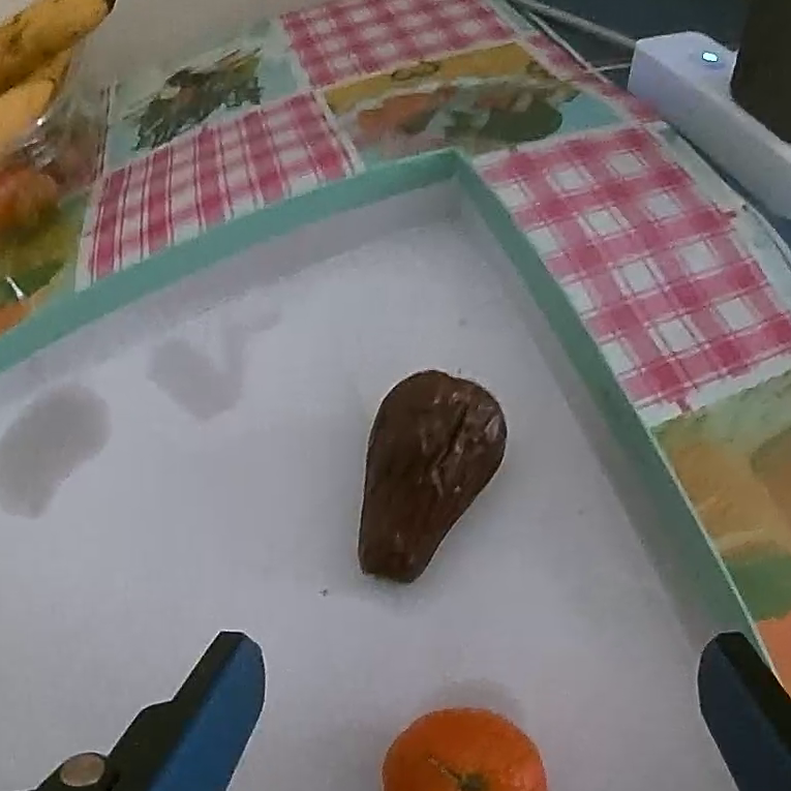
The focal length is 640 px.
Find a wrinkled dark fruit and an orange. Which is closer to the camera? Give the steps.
Wrinkled dark fruit: at (436, 434), depth: about 15.7 cm
Orange: at (465, 789), depth: about 12.0 cm
Depths: 12.0 < 15.7
Closer to the camera: orange
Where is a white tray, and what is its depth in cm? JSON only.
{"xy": [230, 392], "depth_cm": 19.5}
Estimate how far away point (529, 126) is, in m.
0.244
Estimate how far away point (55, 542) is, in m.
0.176
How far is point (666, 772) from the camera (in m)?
0.145
